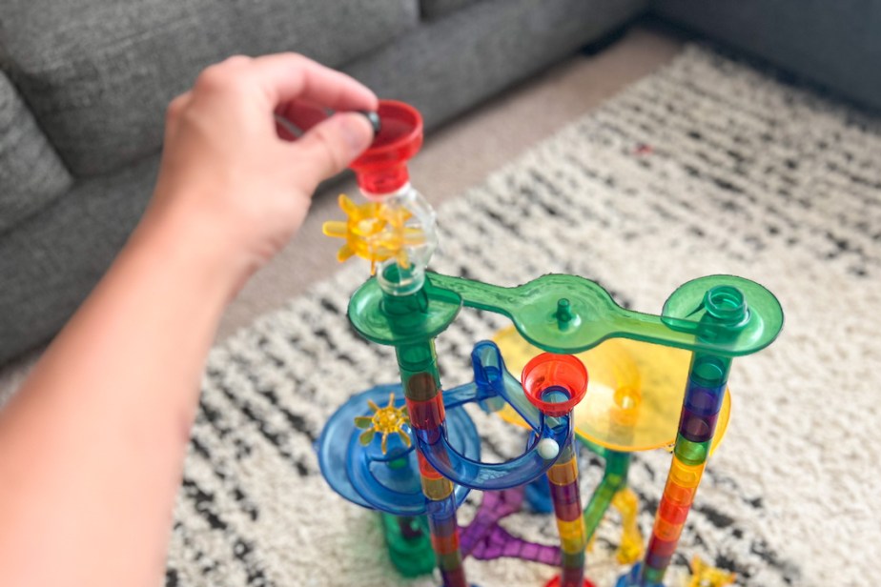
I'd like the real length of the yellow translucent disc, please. 7.4 in.
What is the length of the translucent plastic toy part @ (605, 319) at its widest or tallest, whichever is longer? 11.1 in.
